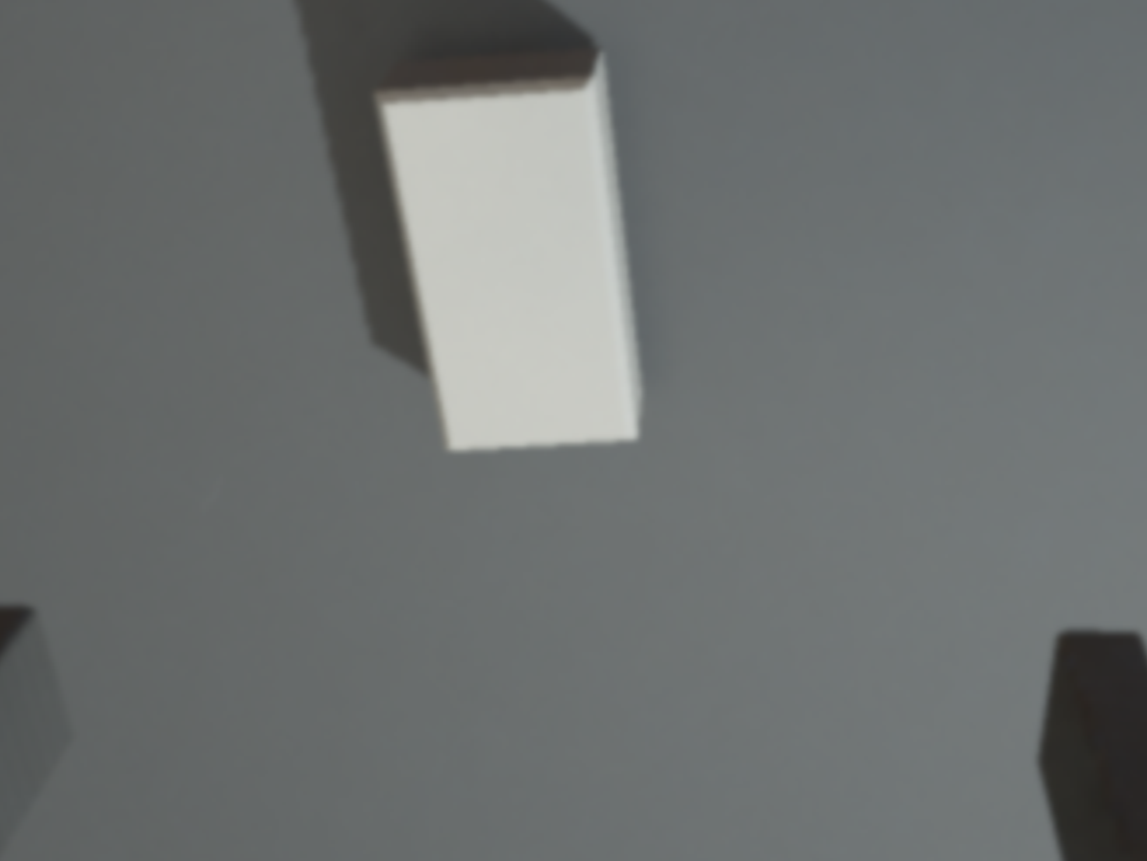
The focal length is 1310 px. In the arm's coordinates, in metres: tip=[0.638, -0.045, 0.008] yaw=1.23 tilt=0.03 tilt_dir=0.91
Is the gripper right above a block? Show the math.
Block: pixel (514, 245)
Going straight down, the gripper lands at: (626, 187)
Offset right in the picture ≈ -0.015 m
Offset up in the picture ≈ -0.002 m
Picture right, in the arm's axes = (cos(yaw), sin(yaw)) = (cos(1.23), sin(1.23)) = (0.334, 0.942)
Picture up, in the arm's axes = (-sin(yaw), cos(yaw)) = (-0.942, 0.334)
Move = offset right × picture right + offset up × picture up = -0.015 × (0.334, 0.942) + (-0.002) × (-0.942, 0.334) = (-0.003, -0.015) m
Goal = tip + move = (0.638, -0.045) + (-0.003, -0.015) = (0.635, -0.060) m
Distance to move = √((-0.003)² + (-0.015)²) = 0.015 m
Lined up (within 0.02 m)? 0.015 < 0.02, so yes
